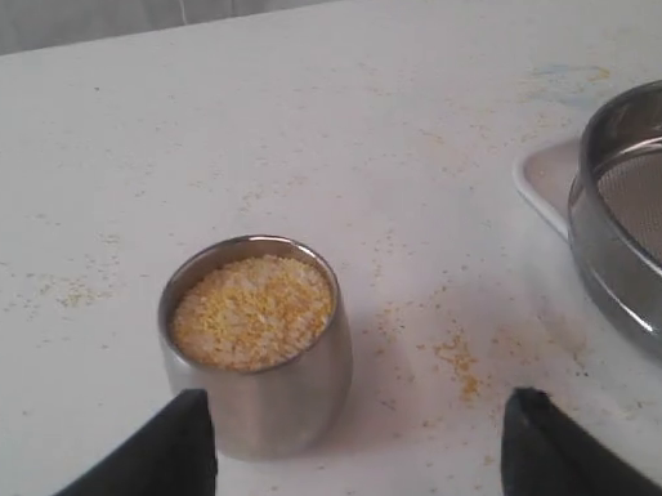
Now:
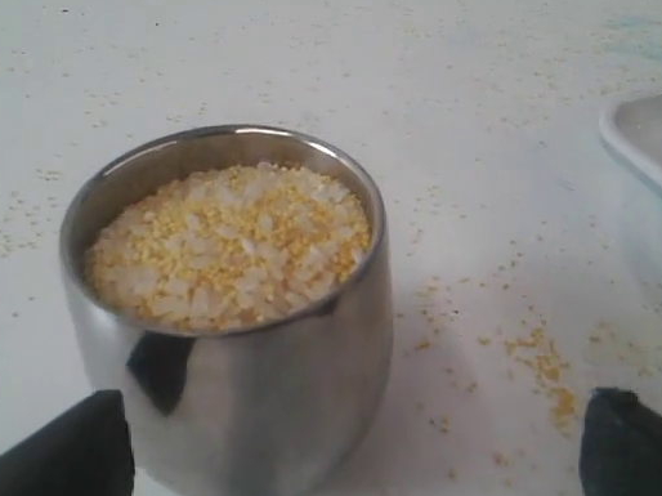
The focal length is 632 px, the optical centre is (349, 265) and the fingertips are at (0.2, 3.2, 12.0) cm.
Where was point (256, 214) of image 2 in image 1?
[266, 296]
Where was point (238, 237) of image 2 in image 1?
[256, 313]
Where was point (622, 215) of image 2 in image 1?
[524, 245]
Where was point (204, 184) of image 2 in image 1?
[233, 275]
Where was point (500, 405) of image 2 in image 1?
[428, 389]
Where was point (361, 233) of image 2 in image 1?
[326, 304]
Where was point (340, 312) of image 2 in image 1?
[316, 353]
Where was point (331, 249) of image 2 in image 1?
[309, 316]
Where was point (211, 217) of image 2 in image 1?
[240, 299]
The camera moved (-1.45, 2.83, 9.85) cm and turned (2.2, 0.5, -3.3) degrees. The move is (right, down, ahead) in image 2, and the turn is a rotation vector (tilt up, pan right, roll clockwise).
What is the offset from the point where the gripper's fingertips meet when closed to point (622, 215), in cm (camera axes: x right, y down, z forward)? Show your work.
Match in image 1: (524, 245)
Lens distortion: small
Corrected for the turn = (524, 245) rotated by (-2.2, -0.5, 3.3) degrees = (518, 279)
Parallax in x = 518 - 622 = -104 px
Pixels from centre = 518 - 349 = 169 px
Depth = (focal length · move right - pixels from centre · move ahead) / parallax = (632 · (-1.45) - 169 · 9.85) / (-104) = (-916.4 - 1664.65) / (-104) = -2581.05 / (-104) = 24.8 cm
Right of the camera = (x - centre x) · depth / focal length = (622 - 349) · 24.8 / 632 = 10.7 cm
Down from the camera = (y - centre y) · depth / focal length = (215 - 265) · 24.8 / 632 = -2.0 cm
Offset = (right, down, depth) - fingertips = (10.7, -2.0, 24.8) - (0.2, 3.2, 12.0) = (10.5, -5.2, 12.8) cm
If I closed now, would that point be between the fingertips? no
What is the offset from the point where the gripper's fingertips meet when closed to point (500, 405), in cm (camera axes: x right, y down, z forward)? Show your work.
Match in image 1: (428, 389)
Lens distortion: small
Corrected for the turn = (428, 389) rotated by (-2.2, -0.5, 3.3) degrees = (415, 418)
Parallax in x = 415 - 500 = -85 px
Pixels from centre = 415 - 349 = 66 px
Depth = (focal length · move right - pixels from centre · move ahead) / parallax = (632 · (-1.45) - 66 · 9.85) / (-85) = (-916.4 - 650.1) / (-85) = -1566.5 / (-85) = 18.4 cm
Right of the camera = (x - centre x) · depth / focal length = (500 - 349) · 18.4 / 632 = 4.4 cm
Down from the camera = (y - centre y) · depth / focal length = (405 - 265) · 18.4 / 632 = 4.1 cm
Offset = (right, down, depth) - fingertips = (4.4, 4.1, 18.4) - (0.2, 3.2, 12.0) = (4.2, 0.9, 6.4) cm
If I closed now, would that point be between the fingertips? no
